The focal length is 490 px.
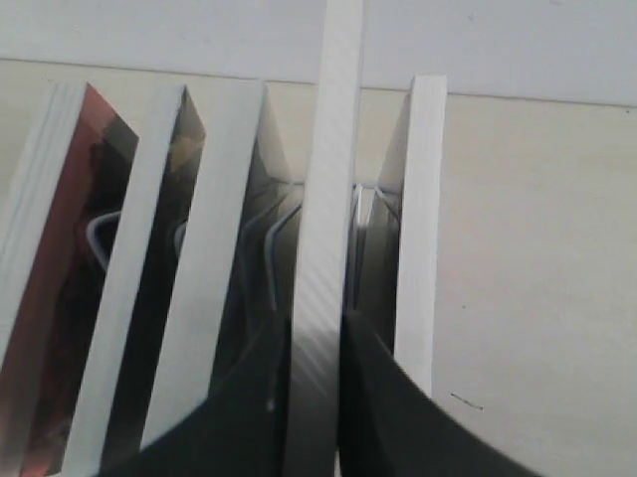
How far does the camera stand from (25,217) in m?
0.17

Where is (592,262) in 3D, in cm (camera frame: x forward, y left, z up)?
(34.4, -19.2, -3.1)

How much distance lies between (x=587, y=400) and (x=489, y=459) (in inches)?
12.16

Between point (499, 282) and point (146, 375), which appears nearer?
point (146, 375)

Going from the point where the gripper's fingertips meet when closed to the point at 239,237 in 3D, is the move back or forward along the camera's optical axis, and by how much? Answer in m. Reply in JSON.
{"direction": "forward", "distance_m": 0.043}

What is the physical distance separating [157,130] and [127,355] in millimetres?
78

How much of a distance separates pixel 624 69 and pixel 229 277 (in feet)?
1.07

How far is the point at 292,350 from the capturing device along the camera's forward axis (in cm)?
10.1

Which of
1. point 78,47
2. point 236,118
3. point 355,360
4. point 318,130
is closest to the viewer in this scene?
point 355,360

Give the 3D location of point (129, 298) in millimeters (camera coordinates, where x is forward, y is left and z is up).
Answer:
(157, 60, -26)

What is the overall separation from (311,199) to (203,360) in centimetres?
6.8

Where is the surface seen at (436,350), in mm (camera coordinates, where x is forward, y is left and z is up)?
(338, -82, -91)

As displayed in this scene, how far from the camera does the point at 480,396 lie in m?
0.33

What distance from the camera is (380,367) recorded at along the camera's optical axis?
91mm

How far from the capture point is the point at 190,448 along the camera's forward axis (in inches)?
2.52

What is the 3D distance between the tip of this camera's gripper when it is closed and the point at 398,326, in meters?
0.04

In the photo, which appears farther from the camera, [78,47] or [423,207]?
[78,47]

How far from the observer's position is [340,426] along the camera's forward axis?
10.2 cm

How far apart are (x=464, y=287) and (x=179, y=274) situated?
24.4 cm

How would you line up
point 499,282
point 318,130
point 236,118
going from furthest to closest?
point 499,282, point 236,118, point 318,130

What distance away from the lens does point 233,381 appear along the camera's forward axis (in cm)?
8.4

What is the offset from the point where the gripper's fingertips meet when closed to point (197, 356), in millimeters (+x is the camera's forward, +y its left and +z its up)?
(29, 35, -10)

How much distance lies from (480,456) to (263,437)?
29 millimetres

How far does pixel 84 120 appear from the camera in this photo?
0.19m

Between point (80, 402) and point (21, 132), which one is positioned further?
point (21, 132)

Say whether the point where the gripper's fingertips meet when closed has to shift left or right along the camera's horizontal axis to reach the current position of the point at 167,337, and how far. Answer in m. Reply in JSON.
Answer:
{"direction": "left", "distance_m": 0.045}

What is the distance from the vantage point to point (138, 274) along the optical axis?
16.0 cm
